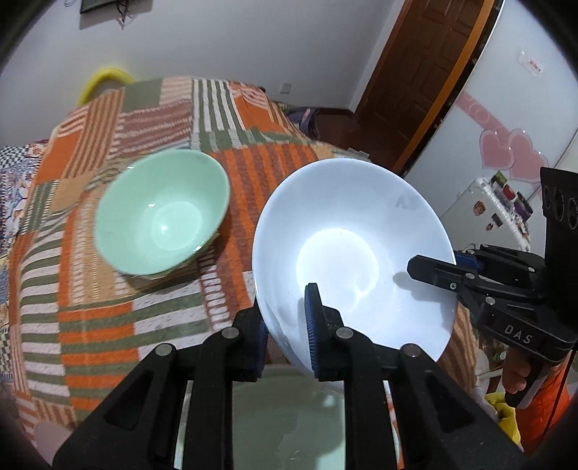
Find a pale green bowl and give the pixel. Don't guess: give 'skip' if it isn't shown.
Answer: x=163, y=213
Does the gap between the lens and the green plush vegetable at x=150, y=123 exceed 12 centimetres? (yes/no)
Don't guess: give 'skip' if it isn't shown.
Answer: skip
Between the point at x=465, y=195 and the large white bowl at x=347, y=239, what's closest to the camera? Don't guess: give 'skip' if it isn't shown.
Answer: the large white bowl at x=347, y=239
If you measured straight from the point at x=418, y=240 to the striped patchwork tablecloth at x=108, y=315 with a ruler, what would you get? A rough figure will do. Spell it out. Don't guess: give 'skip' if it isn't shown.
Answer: twenty-nine centimetres
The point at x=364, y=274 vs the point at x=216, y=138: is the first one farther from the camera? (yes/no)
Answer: no
